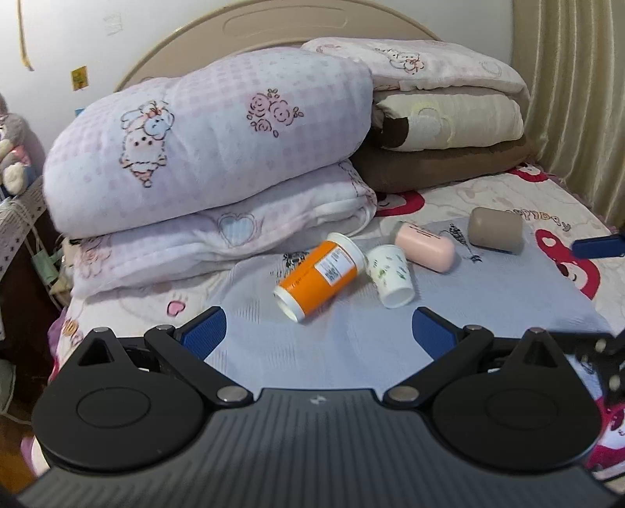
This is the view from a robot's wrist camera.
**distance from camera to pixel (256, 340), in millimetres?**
409 mm

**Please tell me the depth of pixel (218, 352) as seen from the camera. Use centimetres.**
39.3 cm

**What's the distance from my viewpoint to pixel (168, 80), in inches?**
18.9 in

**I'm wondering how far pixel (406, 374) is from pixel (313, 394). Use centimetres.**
34.2 cm

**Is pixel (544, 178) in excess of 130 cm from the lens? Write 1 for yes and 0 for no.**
0

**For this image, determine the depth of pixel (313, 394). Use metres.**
0.059 m

